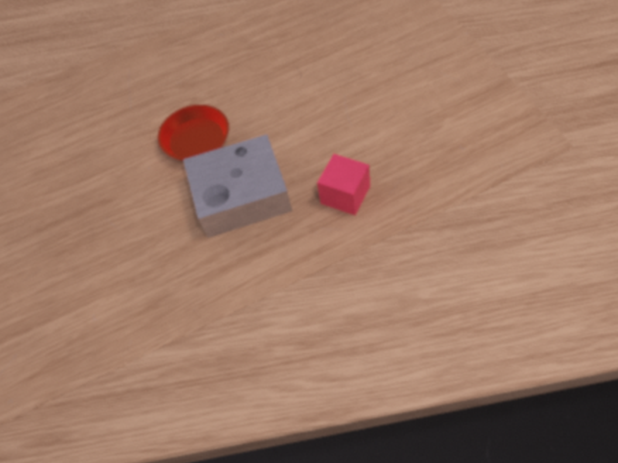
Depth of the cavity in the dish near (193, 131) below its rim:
13 millimeters
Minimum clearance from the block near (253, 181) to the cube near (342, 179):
28 millimeters
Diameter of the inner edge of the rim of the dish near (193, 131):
69 millimeters
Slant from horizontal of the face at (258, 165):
0°
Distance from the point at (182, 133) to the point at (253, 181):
130 millimeters
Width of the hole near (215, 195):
26 millimeters
